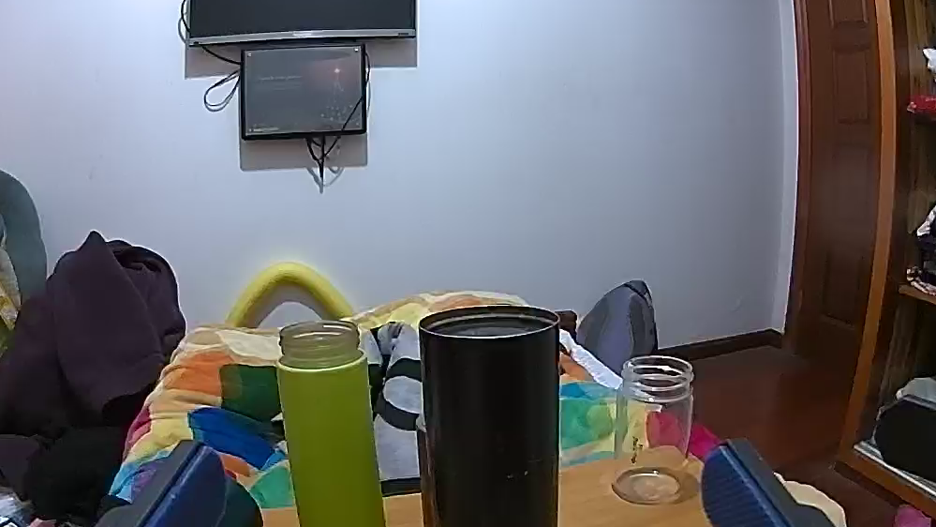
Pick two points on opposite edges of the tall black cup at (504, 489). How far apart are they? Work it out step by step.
True size ≈ 6.2 cm
Opposite edges: (426, 489), (558, 489)
Apparent size = 558 - 426 = 132 px
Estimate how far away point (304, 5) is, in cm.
162.0
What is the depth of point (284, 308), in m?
1.871
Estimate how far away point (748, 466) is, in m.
0.095
